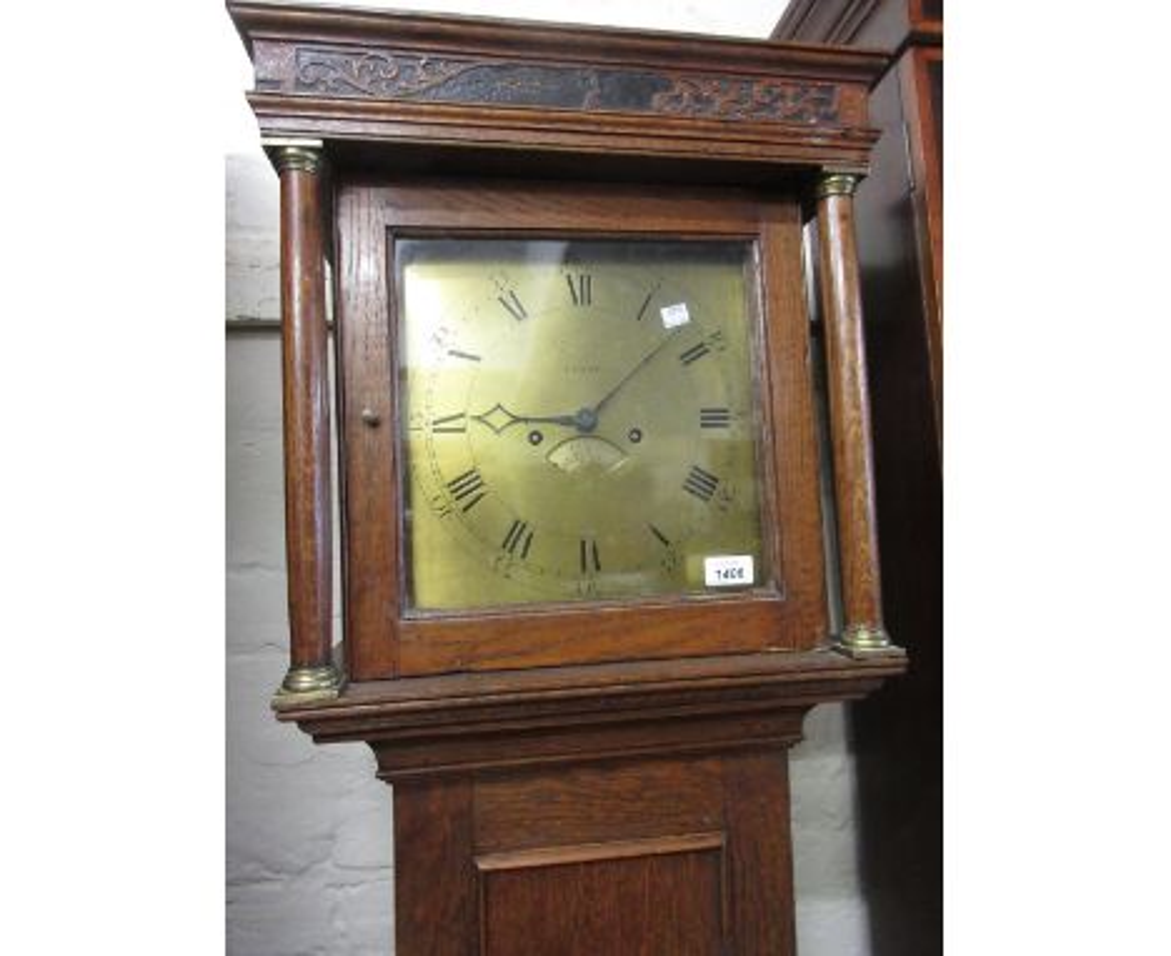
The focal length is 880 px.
<question>distance from the carved frieze near 559,86 to the brass clock dial near 576,419?</question>
<answer>approx 27.0cm</answer>
<question>Would a 60cm slot accommodate the brass clock dial near 576,419 widthwise?</question>
<answer>Yes.</answer>
<question>Determine the length of the turned pilaster near 306,421.</question>
<answer>Looks like 42.1cm.</answer>
<question>How far does the brass clock dial near 576,419 lie from the point of view of this shot?</question>
<answer>74.5cm or so.</answer>
